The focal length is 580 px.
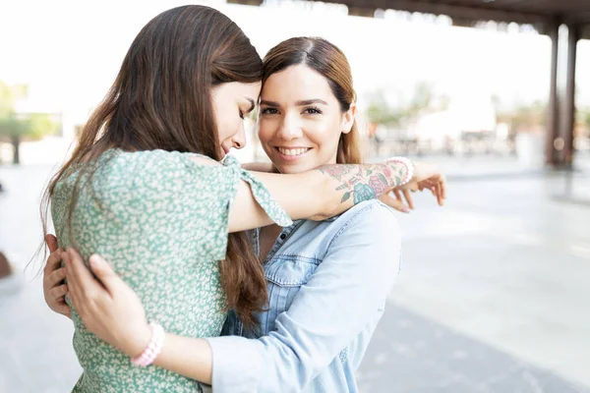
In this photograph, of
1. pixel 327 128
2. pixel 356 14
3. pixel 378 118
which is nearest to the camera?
pixel 327 128

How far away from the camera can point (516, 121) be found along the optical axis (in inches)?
664

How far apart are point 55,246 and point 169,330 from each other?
13.8 inches

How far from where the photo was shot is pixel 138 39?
0.93 meters

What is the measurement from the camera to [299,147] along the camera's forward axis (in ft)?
4.10

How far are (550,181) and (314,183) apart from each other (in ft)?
36.6

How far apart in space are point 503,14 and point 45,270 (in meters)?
12.7

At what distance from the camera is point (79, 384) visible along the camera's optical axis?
1.02m

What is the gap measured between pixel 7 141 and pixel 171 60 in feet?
49.1

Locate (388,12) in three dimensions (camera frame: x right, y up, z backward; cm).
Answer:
(172, 338, -1066)

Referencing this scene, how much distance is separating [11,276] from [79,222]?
410 centimetres

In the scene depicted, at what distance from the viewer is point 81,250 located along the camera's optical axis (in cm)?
83

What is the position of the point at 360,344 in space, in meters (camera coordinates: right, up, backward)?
(0.12, -0.28, -1.11)

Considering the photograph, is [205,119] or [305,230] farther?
[305,230]

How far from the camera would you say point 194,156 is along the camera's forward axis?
0.85m

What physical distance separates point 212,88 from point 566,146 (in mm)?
14378

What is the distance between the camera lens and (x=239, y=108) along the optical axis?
1.03 meters

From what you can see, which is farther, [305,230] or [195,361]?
[305,230]

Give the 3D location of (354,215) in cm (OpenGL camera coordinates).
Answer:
(11, -4, -107)

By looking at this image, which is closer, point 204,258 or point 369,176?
point 204,258

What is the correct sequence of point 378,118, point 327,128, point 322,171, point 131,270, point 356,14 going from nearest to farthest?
1. point 131,270
2. point 322,171
3. point 327,128
4. point 356,14
5. point 378,118

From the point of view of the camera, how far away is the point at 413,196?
889cm

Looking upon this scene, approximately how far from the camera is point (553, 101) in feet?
44.8
